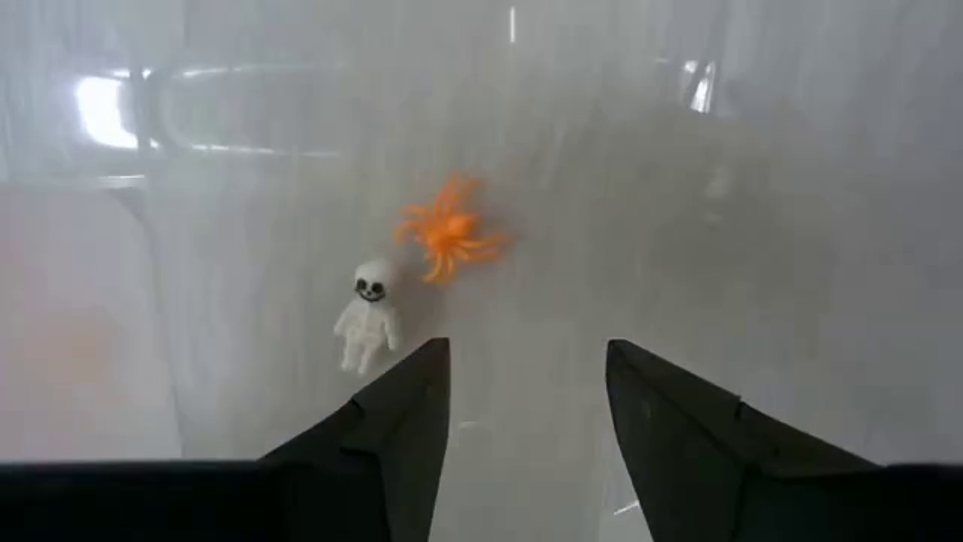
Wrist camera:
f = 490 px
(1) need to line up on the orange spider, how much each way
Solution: Correction is 23mm to the left and 21mm up.
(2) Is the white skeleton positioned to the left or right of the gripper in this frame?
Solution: From what I can see, left.
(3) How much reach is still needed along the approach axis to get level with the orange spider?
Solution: That'd be 41mm.
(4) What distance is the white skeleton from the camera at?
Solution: Its depth is about 154mm.
